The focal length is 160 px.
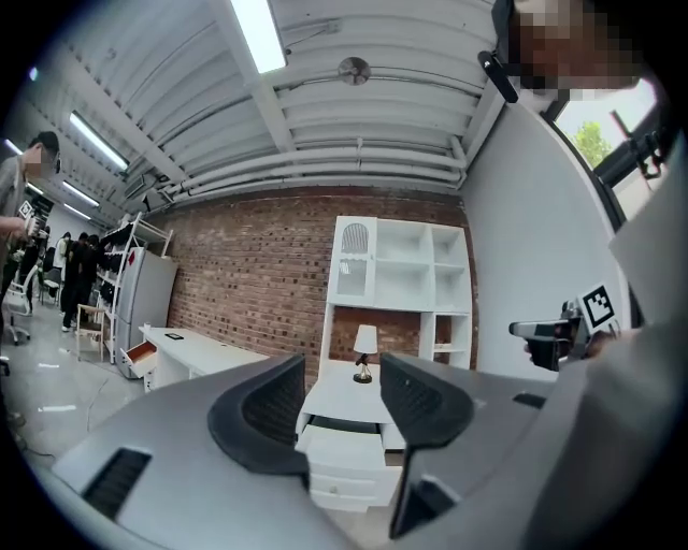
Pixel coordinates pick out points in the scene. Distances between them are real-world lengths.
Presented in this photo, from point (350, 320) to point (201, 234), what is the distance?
2.21 m

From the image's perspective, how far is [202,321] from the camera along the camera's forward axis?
1438mm

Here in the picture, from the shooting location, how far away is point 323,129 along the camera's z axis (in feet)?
4.47

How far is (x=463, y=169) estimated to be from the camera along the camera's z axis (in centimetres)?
118.9

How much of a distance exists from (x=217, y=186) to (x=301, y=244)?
143.5 cm

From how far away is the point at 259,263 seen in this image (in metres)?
1.53

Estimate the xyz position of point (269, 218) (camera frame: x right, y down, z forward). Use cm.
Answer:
(-79.9, -60.8, 166.8)

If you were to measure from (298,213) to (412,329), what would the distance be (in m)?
1.57

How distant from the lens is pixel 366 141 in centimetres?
144.0

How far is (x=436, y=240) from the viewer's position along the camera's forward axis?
1.25m

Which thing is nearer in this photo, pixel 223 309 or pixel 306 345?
pixel 306 345

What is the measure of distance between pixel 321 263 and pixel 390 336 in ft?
2.84

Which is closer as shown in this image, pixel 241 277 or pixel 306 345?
pixel 306 345

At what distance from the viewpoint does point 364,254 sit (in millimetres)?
1100

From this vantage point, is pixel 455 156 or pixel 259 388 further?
pixel 455 156

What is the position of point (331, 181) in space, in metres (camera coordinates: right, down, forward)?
(-0.109, -1.033, 1.670)

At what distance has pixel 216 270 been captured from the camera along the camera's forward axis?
1.58 m
